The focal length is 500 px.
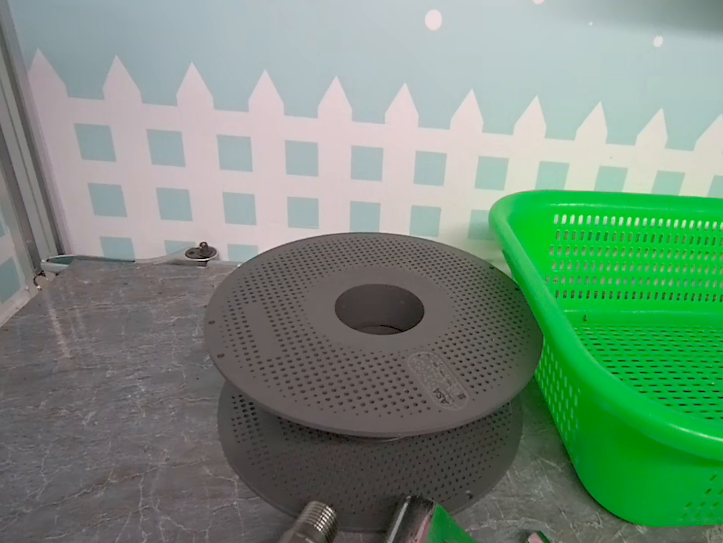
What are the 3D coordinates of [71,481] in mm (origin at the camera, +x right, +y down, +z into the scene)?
(-152, 105, 280)

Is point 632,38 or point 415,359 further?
point 632,38

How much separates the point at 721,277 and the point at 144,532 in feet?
1.590

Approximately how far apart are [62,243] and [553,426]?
0.481m

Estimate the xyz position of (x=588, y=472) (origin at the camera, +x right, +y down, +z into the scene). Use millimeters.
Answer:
(126, 103, 256)

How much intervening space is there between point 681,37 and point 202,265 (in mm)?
478

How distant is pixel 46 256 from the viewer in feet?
1.693

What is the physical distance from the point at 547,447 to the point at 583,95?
30.9 cm

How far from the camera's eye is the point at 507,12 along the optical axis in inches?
16.65

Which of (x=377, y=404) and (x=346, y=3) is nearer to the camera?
(x=377, y=404)

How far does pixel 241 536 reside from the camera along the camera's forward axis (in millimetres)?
250

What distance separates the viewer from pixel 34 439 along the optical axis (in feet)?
1.006

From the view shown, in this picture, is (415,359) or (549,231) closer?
(415,359)

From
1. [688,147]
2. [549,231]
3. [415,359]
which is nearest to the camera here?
[415,359]

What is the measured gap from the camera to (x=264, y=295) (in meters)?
0.312

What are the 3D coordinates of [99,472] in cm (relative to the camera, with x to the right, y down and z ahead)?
(-14.0, 10.4, 28.5)

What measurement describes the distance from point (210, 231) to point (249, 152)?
3.50 inches

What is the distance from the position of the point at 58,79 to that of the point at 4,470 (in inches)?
12.55

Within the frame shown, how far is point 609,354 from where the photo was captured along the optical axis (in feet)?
1.244

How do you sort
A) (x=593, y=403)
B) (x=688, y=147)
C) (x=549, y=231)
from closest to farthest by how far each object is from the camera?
(x=593, y=403) → (x=549, y=231) → (x=688, y=147)

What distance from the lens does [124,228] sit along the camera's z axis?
525 mm

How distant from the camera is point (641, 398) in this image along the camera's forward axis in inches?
7.95

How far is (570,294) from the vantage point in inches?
16.80
